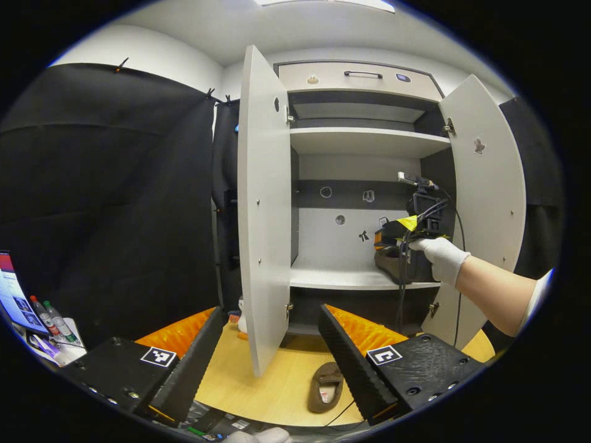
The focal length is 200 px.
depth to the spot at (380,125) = 27in.
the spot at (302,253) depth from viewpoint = 29in.
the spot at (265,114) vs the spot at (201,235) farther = The spot at (201,235).
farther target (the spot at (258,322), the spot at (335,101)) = The spot at (335,101).
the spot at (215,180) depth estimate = 44in.
